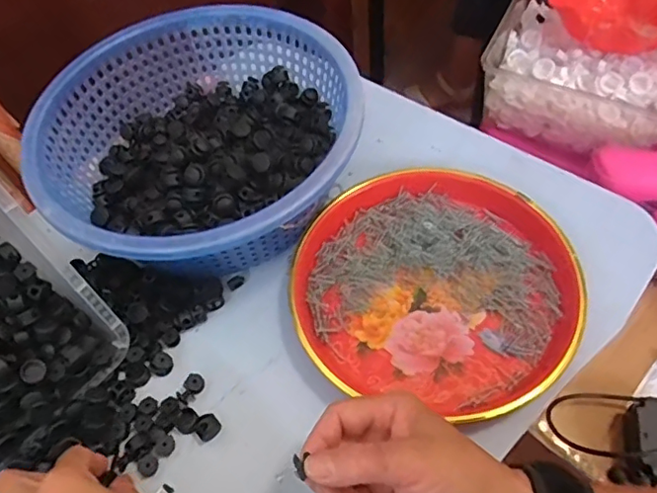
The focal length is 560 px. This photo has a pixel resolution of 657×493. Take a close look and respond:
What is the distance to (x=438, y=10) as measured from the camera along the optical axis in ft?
4.748

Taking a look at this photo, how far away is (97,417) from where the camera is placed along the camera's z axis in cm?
40.9

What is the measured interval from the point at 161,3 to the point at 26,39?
28.4 centimetres

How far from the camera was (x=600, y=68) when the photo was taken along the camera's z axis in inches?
36.15

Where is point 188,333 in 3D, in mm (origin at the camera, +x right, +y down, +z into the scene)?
(-116, 71, 465)

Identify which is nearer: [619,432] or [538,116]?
[619,432]

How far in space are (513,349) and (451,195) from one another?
0.495 ft

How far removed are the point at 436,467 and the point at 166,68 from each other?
45.5 cm

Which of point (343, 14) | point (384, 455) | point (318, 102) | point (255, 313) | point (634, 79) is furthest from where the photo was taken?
point (343, 14)

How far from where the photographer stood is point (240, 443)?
413 millimetres

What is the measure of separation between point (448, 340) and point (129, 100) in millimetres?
384

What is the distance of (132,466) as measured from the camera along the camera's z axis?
402 millimetres

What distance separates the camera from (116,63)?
535mm

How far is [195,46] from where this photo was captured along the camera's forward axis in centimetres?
56.0

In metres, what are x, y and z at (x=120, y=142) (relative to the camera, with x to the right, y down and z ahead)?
(-0.207, -0.103, 0.554)

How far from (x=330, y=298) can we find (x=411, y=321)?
0.067 meters

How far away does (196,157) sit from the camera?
1.551ft

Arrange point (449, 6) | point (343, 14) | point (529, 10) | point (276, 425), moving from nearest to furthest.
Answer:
point (276, 425), point (529, 10), point (449, 6), point (343, 14)

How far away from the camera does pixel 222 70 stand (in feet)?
1.899

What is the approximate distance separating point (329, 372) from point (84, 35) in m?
1.049

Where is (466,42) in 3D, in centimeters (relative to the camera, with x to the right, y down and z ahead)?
(36.5, -53.8, 147.4)

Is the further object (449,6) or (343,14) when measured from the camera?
(343,14)

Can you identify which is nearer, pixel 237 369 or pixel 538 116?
pixel 237 369
